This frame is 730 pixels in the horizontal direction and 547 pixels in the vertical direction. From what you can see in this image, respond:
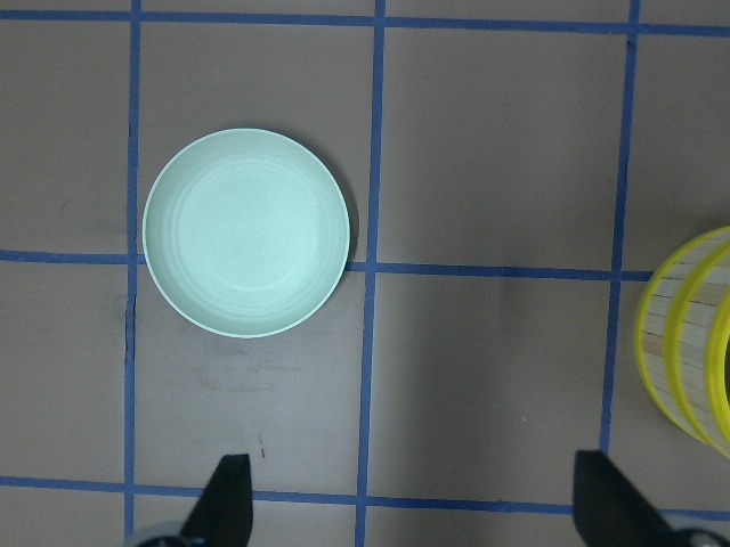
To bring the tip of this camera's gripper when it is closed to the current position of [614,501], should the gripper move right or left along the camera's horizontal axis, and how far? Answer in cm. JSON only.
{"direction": "right", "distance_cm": 4.5}

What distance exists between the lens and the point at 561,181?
0.520 meters

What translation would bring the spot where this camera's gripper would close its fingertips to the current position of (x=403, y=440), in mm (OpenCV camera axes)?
(22, 113, 378)

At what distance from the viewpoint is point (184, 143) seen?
529 mm

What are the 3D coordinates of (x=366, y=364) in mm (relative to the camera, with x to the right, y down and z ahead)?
(-3, 93, 536)

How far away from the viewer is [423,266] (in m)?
0.529

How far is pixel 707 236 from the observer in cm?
50.4

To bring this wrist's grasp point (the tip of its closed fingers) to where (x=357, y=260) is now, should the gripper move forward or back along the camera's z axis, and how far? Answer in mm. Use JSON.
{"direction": "forward", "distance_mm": 370}

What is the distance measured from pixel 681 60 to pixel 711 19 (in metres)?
0.048

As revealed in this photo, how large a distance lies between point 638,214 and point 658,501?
29.1 cm

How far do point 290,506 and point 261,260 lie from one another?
25.7 cm

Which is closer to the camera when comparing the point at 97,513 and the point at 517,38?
the point at 517,38

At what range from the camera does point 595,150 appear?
0.518 m

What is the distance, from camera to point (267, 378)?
1.771ft

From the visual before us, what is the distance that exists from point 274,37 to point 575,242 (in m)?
0.361

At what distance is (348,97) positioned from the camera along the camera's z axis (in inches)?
20.58

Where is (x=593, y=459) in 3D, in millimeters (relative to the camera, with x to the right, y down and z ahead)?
(58, 49, 137)

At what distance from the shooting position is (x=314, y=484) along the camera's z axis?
0.544 meters

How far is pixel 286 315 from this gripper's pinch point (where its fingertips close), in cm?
37.3

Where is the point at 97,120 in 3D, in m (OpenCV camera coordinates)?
(-0.275, -0.154, 0.531)

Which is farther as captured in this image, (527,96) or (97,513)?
(97,513)

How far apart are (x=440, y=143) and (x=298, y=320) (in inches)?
8.82

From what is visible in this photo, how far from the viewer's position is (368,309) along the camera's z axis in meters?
0.533

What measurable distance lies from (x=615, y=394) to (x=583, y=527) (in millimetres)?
434
